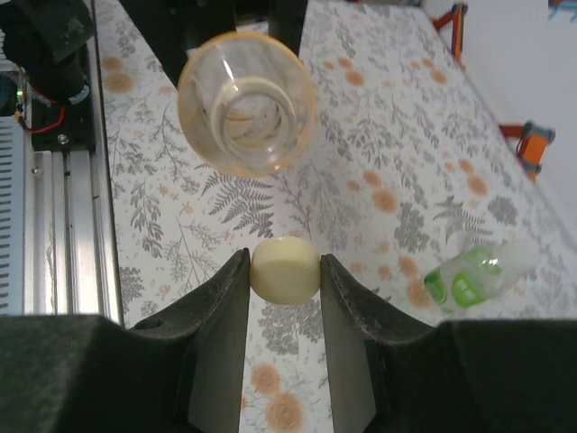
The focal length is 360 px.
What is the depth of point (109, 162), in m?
0.461
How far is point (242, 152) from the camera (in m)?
0.151
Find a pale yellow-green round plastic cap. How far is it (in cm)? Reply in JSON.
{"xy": [285, 270], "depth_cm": 13.9}
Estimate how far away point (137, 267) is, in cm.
41.0
